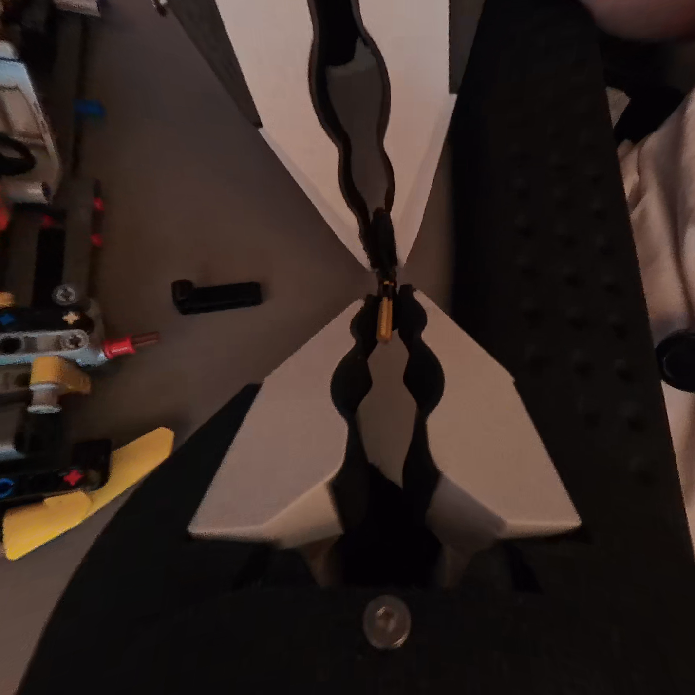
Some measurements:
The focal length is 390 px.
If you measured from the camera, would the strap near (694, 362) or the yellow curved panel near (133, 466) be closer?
The yellow curved panel
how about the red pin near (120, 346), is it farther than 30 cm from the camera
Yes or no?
No
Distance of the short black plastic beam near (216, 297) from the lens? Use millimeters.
Around 161 mm
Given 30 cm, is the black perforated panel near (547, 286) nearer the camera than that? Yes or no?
Yes
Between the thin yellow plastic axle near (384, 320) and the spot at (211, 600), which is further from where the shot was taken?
The thin yellow plastic axle near (384, 320)
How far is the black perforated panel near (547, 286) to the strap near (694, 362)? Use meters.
Around 0.08 m
